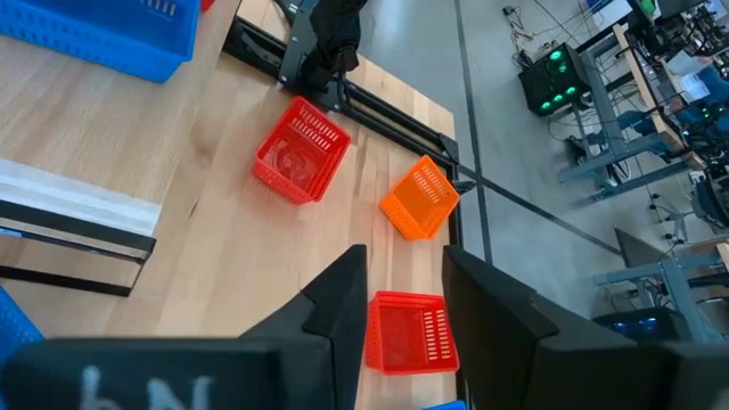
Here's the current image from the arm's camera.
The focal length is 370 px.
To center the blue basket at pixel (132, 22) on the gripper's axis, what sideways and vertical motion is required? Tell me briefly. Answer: Just 238 mm left and 97 mm up.
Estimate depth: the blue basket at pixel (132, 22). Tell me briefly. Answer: Around 356 mm.
